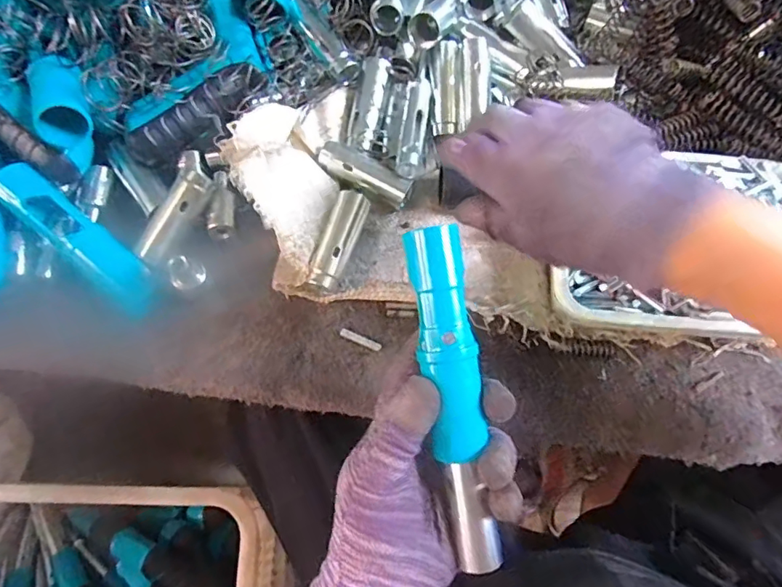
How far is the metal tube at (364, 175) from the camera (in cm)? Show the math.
Edge pixels: (318, 150), (407, 195)
Real size ~ 7.3 cm
Size in the image = sqrt((407 - 318)**2 + (195 - 150)**2) = 100 px
Focal length ~ 510 px
Depth = focal length * real size / size in the image = 510 * 7.3 / 100 = 37.2 cm
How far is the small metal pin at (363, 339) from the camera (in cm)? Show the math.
Edge pixels: (339, 330), (381, 349)
Real size ~ 3.0 cm
Size in the image = sqrt((381 - 339)**2 + (349 - 330)**2) = 46 px
Depth = focal length * real size / size in the image = 510 * 3.0 / 46 = 33.3 cm
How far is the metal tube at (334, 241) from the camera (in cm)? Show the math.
Edge pixels: (358, 191), (315, 290)
Real size ~ 7.4 cm
Size in the image = sqrt((358 - 315)**2 + (290 - 191)**2) = 108 px
Depth = focal length * real size / size in the image = 510 * 7.4 / 108 = 34.9 cm
